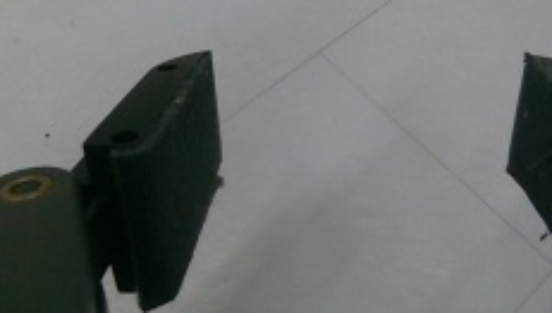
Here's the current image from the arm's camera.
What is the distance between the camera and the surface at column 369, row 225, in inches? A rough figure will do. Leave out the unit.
5
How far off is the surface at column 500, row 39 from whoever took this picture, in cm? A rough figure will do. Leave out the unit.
16
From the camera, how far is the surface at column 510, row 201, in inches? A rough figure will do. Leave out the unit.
5
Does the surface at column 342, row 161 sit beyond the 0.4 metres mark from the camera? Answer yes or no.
No.
